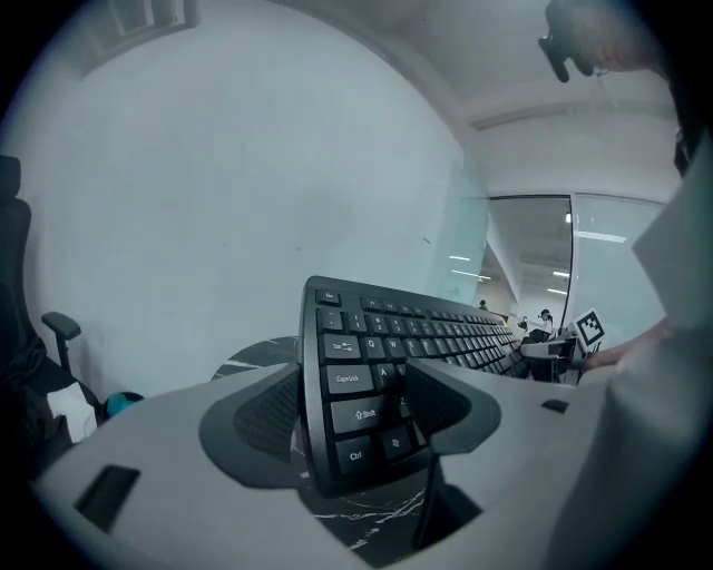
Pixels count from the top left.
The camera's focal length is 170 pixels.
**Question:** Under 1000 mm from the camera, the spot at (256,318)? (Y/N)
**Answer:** Y

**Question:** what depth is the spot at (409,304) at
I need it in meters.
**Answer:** 0.130 m

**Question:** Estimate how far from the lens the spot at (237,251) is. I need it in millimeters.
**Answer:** 529 mm

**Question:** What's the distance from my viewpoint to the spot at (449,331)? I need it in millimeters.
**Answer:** 121 mm

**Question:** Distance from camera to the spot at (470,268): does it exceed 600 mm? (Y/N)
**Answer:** Y

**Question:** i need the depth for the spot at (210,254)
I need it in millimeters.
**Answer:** 478 mm

